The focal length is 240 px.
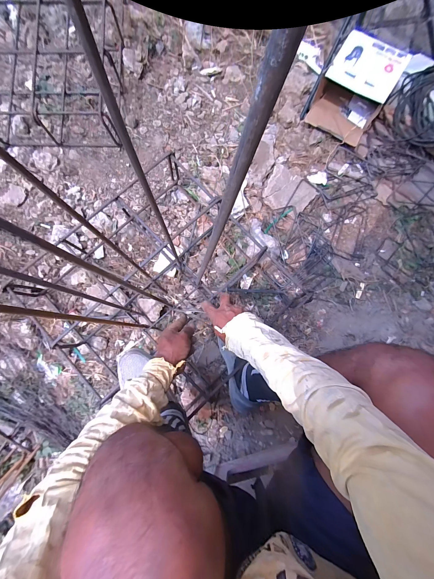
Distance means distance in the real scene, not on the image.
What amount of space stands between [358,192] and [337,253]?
0.855 feet

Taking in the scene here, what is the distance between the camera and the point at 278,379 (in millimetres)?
340

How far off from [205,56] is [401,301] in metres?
1.17

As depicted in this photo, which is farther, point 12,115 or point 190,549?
point 12,115

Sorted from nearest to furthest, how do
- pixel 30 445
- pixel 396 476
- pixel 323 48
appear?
pixel 396 476 → pixel 30 445 → pixel 323 48

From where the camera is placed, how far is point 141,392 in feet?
1.25

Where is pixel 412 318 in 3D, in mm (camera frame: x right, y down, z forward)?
(632, 92, 776)

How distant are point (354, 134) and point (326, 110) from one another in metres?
0.14

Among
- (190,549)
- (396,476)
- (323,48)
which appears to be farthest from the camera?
(323,48)

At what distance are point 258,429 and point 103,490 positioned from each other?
66.8 cm

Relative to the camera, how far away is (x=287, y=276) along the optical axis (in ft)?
2.71

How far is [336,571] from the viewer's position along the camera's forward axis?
10.85 inches

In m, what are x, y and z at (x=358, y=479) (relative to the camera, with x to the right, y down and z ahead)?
(0.125, 0.168, 0.212)

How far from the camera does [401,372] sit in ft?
0.90

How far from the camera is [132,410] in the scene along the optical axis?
359mm

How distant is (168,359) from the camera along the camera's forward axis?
0.44 meters

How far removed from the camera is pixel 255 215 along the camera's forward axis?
2.764 feet

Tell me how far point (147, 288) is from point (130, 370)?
11.83 inches

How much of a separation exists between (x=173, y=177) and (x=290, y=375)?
738 mm

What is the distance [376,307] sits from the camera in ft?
2.57

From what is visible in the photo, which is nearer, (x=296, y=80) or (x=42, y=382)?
(x=42, y=382)

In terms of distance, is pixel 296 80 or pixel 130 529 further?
pixel 296 80

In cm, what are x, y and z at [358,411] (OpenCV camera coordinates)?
(14.5, 12.4, 24.5)
